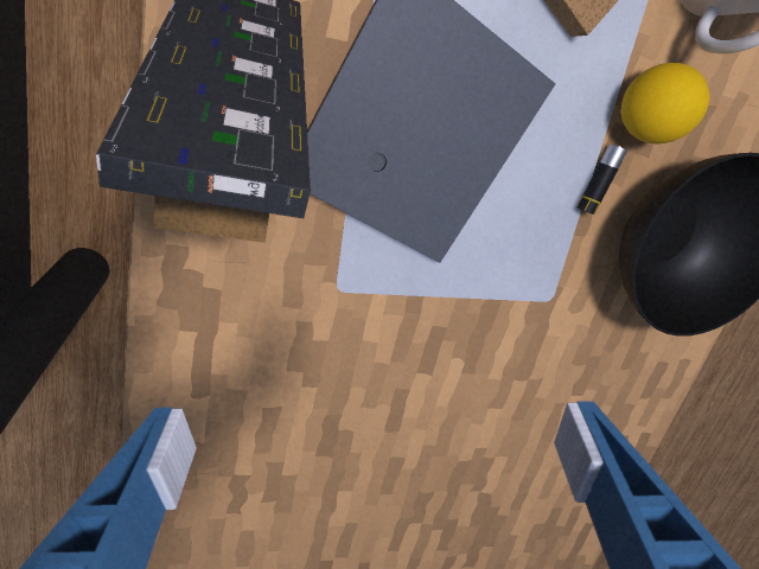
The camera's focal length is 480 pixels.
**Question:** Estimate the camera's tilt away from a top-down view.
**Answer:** 28°.

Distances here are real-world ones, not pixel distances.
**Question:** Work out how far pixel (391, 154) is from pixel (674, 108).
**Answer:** 9.2 inches.

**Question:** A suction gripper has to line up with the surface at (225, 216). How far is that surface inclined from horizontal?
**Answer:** 0°.

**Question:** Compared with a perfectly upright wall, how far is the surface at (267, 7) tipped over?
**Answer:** 23°.

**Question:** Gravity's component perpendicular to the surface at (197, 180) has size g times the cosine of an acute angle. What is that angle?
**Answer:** 23°.

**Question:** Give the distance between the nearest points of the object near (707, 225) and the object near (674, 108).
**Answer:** 1.1 inches.

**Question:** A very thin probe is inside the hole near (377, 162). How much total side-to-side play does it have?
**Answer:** 0.6 inches.

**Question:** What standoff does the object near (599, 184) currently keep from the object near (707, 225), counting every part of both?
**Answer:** 1.2 inches.

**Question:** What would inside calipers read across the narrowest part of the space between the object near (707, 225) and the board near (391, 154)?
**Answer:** 5.2 inches.

